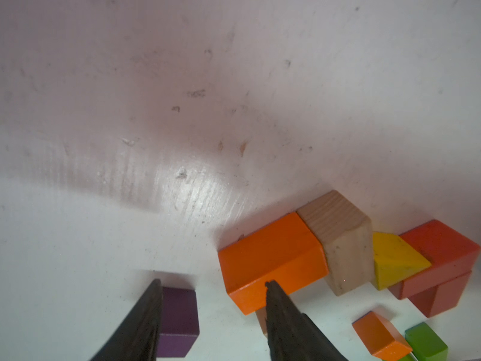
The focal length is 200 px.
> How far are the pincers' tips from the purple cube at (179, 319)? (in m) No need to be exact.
0.06 m
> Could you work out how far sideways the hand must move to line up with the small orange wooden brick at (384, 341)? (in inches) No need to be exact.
right by 7 in
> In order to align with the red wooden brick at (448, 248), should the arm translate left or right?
right
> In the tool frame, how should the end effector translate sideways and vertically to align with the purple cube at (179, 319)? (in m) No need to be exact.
left by 0.02 m / down by 0.05 m
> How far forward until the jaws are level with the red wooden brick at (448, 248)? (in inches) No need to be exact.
2 in
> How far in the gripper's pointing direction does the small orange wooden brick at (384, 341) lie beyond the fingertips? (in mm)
54 mm
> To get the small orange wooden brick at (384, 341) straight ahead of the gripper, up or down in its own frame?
down
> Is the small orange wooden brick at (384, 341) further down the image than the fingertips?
yes
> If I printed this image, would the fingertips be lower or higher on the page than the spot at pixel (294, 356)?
higher
